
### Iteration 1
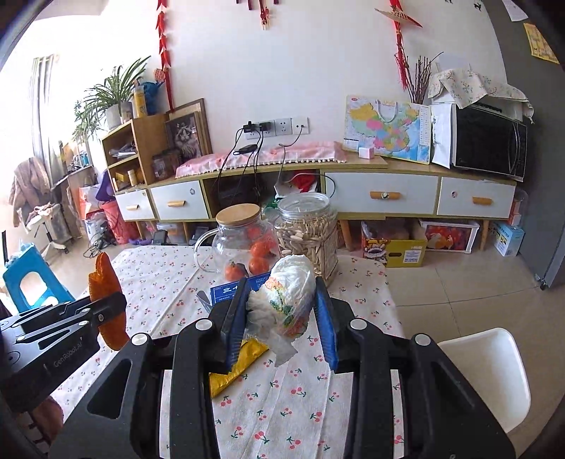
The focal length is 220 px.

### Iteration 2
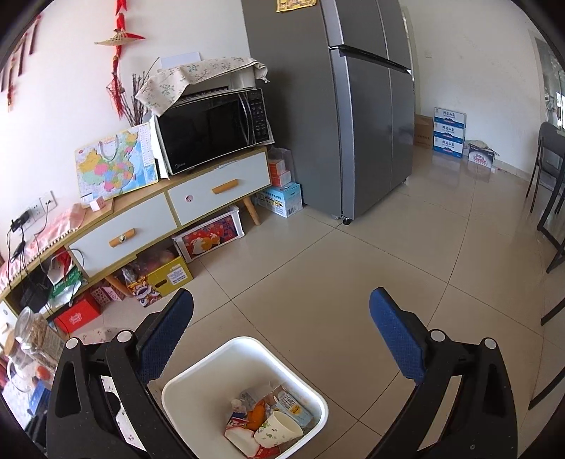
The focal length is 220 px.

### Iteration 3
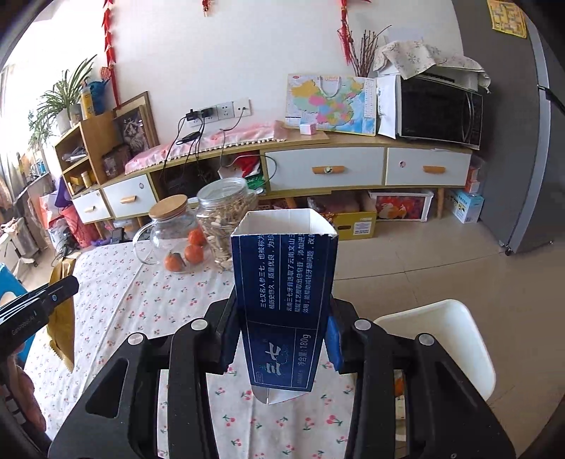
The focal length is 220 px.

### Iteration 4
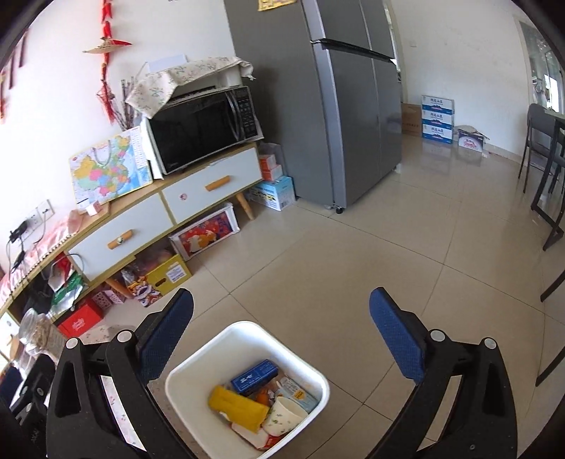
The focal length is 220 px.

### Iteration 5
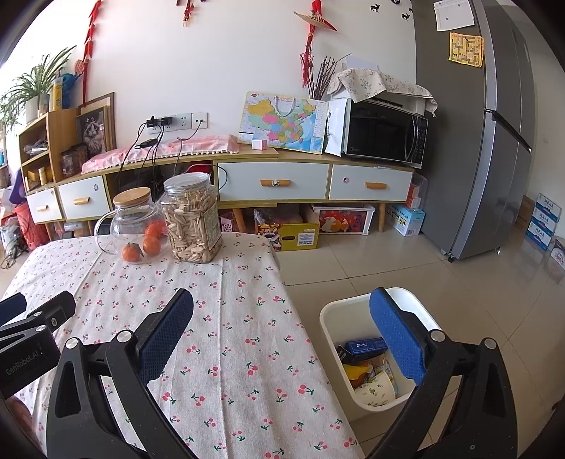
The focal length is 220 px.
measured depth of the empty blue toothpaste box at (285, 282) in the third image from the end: 0.087 m
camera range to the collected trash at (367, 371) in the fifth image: 0.408 m
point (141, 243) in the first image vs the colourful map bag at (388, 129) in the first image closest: the colourful map bag at (388, 129) in the first image
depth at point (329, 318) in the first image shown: 0.081 m
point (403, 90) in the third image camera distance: 0.565 m
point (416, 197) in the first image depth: 0.747 m
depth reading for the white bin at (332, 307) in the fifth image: 0.376 m
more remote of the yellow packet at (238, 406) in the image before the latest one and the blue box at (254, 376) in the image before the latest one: the blue box
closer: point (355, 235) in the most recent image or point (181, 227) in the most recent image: point (181, 227) in the most recent image
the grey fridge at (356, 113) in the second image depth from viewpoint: 0.739 m
